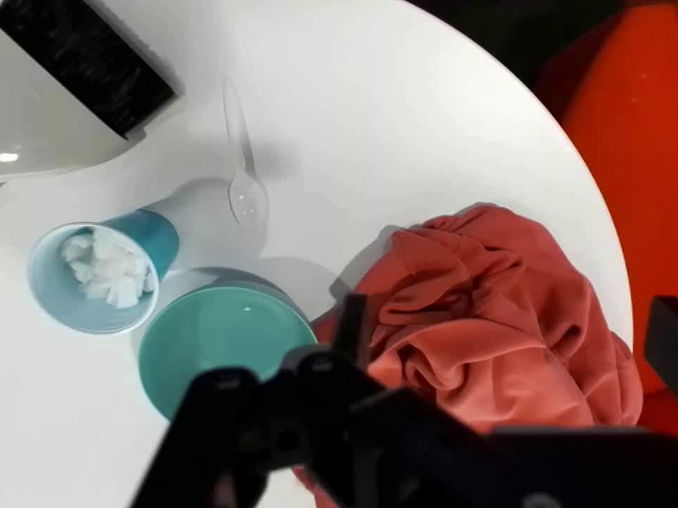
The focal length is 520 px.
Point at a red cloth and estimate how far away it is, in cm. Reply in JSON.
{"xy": [491, 337], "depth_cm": 47.8}
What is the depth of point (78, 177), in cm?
49.5
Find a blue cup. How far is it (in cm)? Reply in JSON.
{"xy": [90, 316], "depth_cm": 43.3}
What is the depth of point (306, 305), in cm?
56.4
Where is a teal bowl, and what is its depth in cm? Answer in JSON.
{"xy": [234, 325], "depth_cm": 55.6}
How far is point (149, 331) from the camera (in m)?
0.502
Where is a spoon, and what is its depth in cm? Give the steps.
Position in the image: (250, 203)
Opposite edges: (224, 89), (254, 227)
Span in the image = √((254 − 224)² + (227 − 89)²) = 141 px
Real span ≈ 13.5 cm
Distance = focal length × real span ÷ span in the image = 520 × 13.5 ÷ 141 = 49.8 cm
